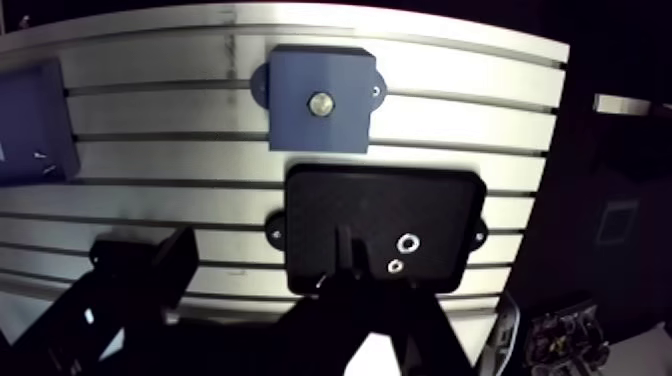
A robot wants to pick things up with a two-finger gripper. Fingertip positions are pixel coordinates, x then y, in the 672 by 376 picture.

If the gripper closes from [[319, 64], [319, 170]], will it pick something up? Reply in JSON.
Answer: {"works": false, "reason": "finger_hits_object"}

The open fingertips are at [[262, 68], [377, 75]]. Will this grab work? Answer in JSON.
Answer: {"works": true}

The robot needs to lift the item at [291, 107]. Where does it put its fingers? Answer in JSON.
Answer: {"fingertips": [[263, 93], [377, 97]]}

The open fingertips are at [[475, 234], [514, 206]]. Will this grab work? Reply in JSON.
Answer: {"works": false, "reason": "finger_hits_object"}

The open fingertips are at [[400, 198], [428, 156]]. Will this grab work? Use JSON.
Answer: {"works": false, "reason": "slips"}

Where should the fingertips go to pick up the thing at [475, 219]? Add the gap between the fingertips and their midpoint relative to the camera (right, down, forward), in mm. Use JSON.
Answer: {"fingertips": [[414, 153], [414, 201]], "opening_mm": 51, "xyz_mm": [81, -20, 374]}

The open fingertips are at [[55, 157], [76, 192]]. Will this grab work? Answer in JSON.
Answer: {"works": true}

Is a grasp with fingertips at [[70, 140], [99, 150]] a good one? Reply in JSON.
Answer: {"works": false, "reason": "finger_hits_object"}

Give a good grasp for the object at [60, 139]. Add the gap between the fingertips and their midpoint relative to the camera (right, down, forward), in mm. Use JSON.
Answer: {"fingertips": [[48, 124], [79, 117]], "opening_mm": 44, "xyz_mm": [-272, -78, 313]}

